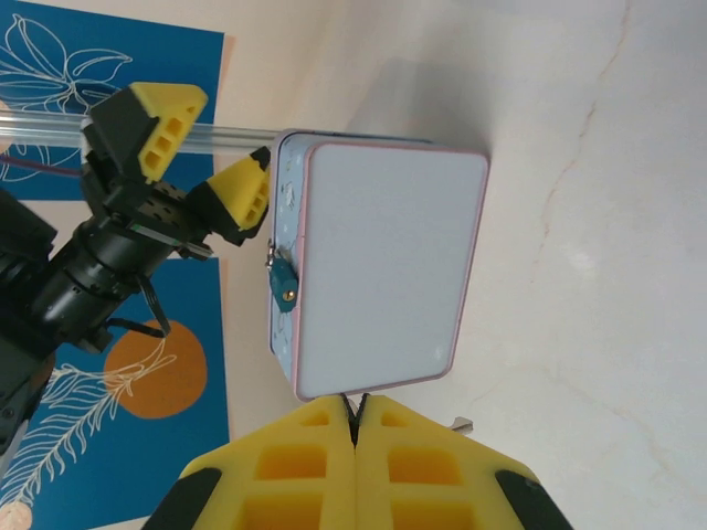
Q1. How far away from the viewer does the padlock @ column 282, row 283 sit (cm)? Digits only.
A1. 25.5

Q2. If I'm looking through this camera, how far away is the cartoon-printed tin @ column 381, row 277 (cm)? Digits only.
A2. 27.7

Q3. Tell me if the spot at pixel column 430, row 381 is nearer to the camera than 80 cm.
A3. Yes.

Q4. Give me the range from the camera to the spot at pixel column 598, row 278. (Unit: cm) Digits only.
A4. 21.1

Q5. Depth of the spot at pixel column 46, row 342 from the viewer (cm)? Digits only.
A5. 30.4

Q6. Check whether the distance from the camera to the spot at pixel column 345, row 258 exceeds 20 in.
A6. No.

